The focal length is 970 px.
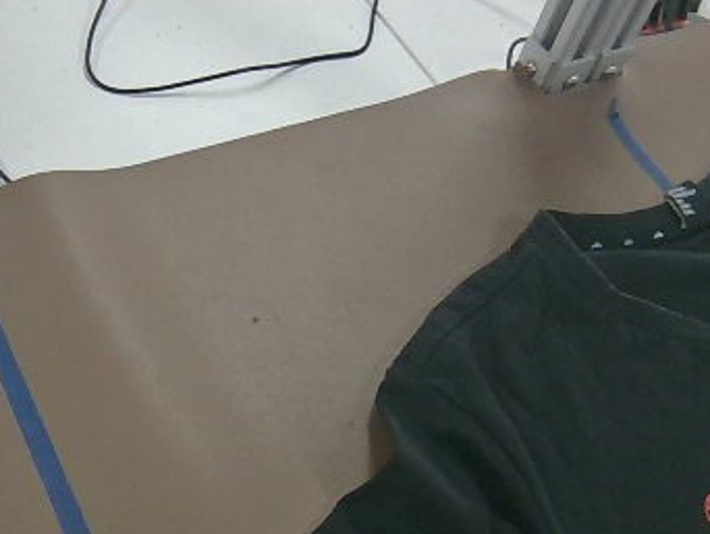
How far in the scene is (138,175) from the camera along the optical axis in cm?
51.5

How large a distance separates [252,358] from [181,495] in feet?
0.264

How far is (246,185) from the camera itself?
52.8 cm

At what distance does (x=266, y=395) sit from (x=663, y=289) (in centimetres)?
22.7

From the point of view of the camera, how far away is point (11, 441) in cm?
40.2

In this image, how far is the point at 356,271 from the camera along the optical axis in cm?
50.9

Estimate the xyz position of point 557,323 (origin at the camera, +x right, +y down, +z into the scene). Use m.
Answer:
(0.102, 0.029, 0.503)

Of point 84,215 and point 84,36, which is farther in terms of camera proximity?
point 84,36

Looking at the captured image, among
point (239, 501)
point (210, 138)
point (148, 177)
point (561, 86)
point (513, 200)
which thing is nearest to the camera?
point (239, 501)

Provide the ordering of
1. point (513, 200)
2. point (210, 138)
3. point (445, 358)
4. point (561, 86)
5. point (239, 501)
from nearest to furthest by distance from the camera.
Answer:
1. point (239, 501)
2. point (445, 358)
3. point (513, 200)
4. point (561, 86)
5. point (210, 138)

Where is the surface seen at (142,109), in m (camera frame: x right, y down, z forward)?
(-0.154, -0.114, 0.700)

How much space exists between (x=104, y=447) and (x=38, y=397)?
0.039 m

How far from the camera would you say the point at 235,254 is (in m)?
0.497

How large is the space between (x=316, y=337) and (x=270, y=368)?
0.031 m

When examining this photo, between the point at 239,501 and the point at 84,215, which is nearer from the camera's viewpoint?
the point at 239,501

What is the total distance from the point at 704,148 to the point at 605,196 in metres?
0.090

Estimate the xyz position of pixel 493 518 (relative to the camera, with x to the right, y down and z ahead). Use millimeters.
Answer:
(61, 111, 427)

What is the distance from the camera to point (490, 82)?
24.56 inches

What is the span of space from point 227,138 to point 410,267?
0.781 ft

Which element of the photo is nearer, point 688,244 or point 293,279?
point 293,279

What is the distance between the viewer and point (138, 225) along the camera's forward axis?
49.4 centimetres

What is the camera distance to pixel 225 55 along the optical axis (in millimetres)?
758

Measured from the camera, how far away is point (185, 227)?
1.641 feet
